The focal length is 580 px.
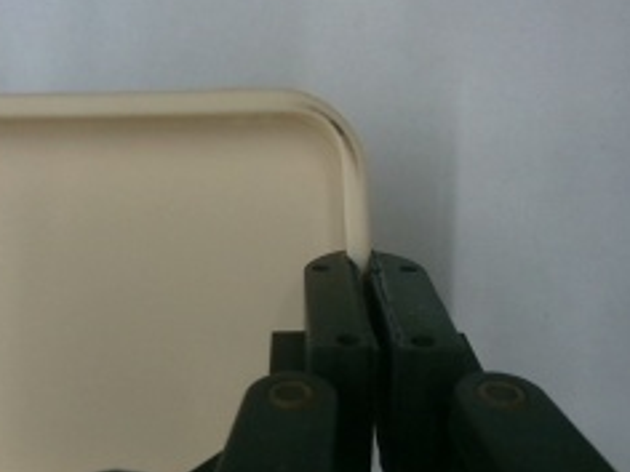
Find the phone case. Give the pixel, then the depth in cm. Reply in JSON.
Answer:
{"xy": [46, 300], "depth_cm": 12.8}

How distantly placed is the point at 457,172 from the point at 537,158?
18mm

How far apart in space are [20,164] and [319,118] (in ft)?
0.217

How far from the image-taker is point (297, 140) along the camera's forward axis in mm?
119

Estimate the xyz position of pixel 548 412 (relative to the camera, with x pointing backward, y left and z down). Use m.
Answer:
(-0.065, -0.026, 0.020)

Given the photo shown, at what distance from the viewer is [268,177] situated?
121 millimetres

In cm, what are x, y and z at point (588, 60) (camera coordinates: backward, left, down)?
(-13.1, -6.1, -3.9)

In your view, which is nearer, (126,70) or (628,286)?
(628,286)

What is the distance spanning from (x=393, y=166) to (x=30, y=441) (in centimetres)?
10.8

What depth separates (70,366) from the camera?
0.425 feet

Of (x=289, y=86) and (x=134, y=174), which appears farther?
(x=289, y=86)

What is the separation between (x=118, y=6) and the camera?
0.165 metres

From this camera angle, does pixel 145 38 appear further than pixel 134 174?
Yes

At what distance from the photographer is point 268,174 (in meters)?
0.121

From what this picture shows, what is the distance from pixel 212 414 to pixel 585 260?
0.091 metres

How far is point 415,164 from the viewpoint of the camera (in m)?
0.142

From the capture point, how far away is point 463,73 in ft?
0.455

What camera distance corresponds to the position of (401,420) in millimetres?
74
